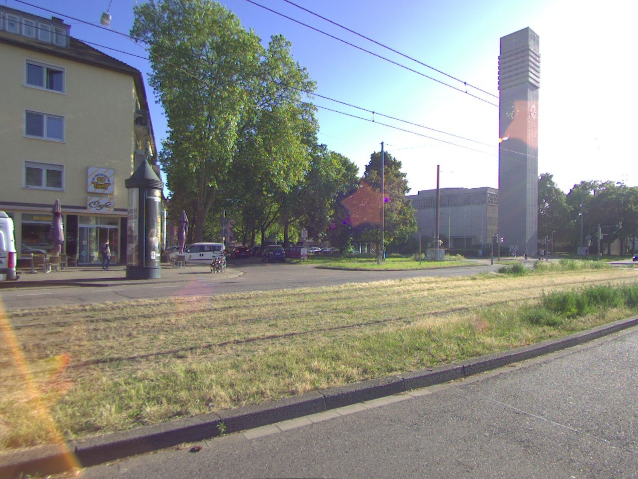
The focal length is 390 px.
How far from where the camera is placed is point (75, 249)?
2388 cm

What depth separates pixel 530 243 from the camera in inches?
2963

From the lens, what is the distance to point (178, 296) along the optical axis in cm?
918

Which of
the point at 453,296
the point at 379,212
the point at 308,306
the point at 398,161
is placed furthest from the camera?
the point at 398,161

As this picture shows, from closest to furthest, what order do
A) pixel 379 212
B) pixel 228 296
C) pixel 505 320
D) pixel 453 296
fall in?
pixel 505 320, pixel 228 296, pixel 453 296, pixel 379 212

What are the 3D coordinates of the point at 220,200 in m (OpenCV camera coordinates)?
(-14.33, -5.46, 56.14)

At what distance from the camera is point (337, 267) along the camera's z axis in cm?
2504

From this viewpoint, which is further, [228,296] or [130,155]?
[130,155]

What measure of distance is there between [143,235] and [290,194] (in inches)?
1186

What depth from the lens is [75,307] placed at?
7426 millimetres

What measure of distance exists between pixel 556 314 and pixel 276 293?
6099 mm

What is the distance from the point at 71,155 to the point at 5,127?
3.49m

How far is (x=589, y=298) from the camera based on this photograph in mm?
9264

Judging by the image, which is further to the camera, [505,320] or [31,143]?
[31,143]

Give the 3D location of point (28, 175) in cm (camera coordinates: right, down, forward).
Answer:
(-2095, -439, 2725)

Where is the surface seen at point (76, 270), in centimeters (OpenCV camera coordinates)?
(-1152, 141, 1807)

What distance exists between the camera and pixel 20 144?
71.6ft

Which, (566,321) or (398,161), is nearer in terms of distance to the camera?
(566,321)

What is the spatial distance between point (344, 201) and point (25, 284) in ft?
172

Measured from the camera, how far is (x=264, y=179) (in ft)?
127

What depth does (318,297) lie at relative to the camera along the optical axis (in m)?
9.33

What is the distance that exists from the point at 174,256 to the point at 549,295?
22.2 m

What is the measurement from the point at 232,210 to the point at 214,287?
4866 cm
